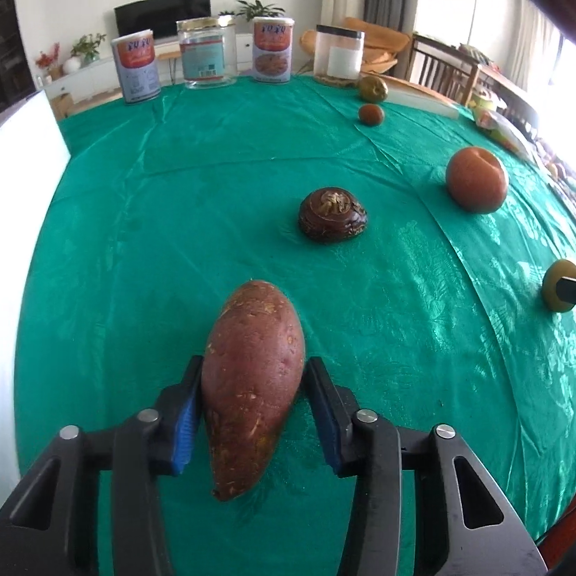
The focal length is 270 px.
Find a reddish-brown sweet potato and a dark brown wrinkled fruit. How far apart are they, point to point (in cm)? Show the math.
Reddish-brown sweet potato: at (254, 355), depth ≈ 9.4 cm
Dark brown wrinkled fruit: at (330, 215), depth ≈ 15.2 cm
Gap in the image plane ≈ 8.1 cm
Depth gap = 15.2 − 9.4 = 5.8 cm
Straight-line distance = √(gap in the image plane² + depth gap²) = √(8.1² + 5.8²) = 10.0 cm
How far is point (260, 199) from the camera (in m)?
0.187
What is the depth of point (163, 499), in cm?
9.3
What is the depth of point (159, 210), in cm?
18.3
